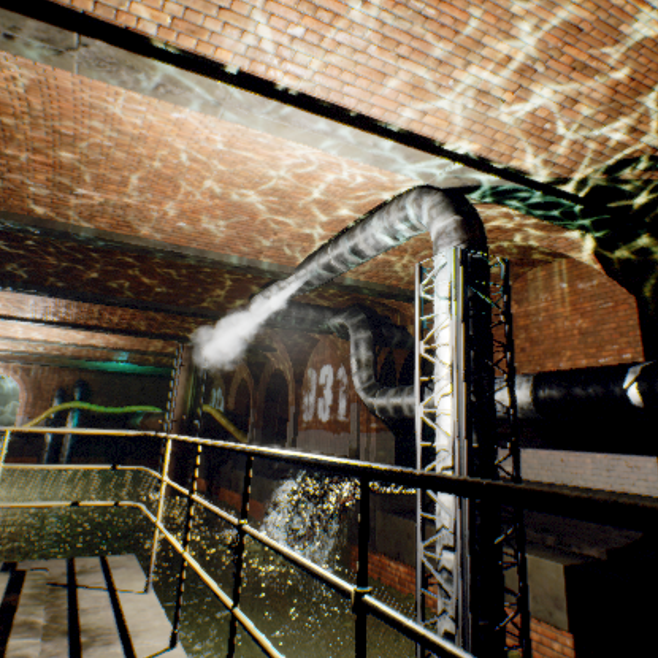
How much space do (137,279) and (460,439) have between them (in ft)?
31.9

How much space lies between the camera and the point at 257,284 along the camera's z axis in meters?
12.6

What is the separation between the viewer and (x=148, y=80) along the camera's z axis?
430 centimetres

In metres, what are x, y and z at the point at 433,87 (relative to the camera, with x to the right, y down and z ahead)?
(1.01, -2.32, 4.56)

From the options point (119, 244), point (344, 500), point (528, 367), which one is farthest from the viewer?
point (344, 500)

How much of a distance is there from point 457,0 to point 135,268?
978cm

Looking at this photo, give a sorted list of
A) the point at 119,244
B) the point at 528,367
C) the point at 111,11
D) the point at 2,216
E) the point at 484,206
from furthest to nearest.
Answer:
the point at 528,367, the point at 119,244, the point at 2,216, the point at 484,206, the point at 111,11

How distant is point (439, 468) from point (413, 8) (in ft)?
14.1

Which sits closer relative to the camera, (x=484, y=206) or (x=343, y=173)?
(x=343, y=173)

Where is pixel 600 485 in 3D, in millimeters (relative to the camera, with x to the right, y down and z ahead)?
(4472, 2517, 8544)

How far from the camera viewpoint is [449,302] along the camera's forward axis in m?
5.27

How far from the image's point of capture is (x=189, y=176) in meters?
7.10

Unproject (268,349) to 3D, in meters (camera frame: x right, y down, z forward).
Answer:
(-2.29, 0.67, 20.04)

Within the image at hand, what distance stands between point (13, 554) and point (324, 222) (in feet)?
93.7

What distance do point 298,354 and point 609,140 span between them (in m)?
15.4

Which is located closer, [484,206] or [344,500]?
[484,206]

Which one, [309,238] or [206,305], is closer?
[309,238]

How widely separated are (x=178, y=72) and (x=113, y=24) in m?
0.58

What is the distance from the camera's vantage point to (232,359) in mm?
24489

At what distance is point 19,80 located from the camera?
497 cm

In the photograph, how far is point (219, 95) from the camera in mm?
4457

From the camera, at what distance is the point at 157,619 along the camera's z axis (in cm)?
425

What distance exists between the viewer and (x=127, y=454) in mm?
33715
